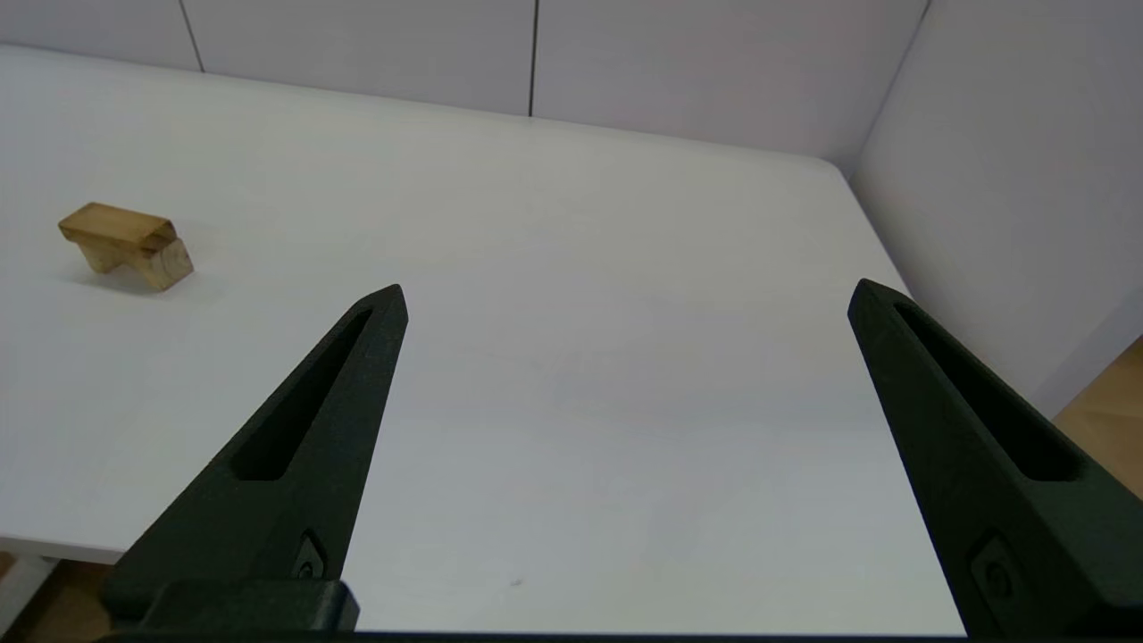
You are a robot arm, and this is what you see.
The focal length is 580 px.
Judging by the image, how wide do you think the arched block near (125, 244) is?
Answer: Around 37 millimeters
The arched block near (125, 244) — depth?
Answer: Around 366 millimeters
